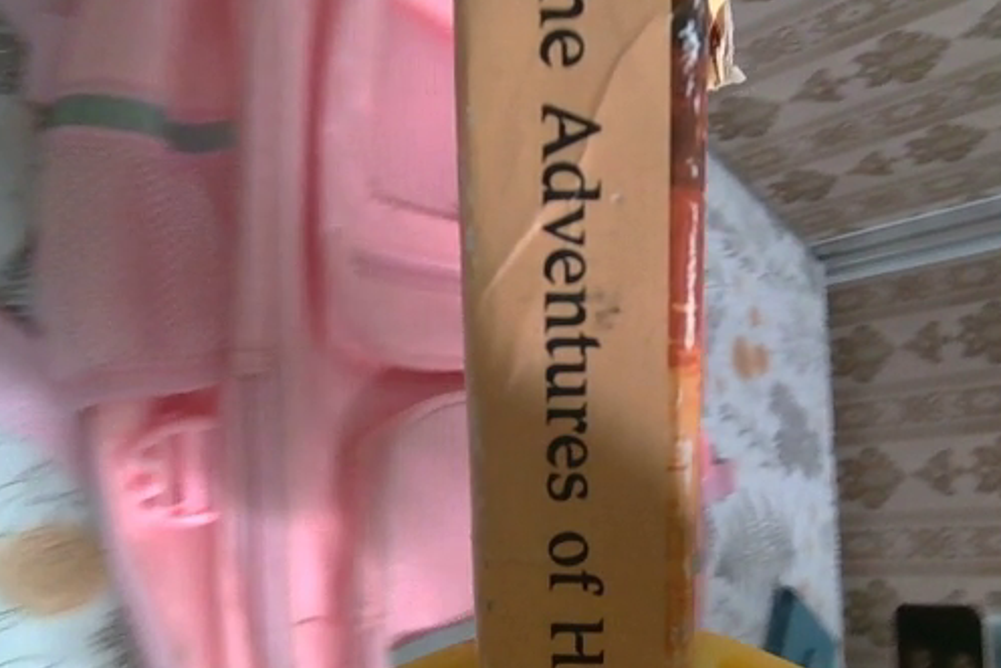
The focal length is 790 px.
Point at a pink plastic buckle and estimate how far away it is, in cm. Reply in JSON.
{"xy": [170, 461], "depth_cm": 23.3}
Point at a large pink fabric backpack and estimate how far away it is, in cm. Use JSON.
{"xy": [243, 73], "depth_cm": 24.7}
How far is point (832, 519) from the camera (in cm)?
79.5
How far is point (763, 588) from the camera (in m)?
0.647
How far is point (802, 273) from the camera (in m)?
0.827
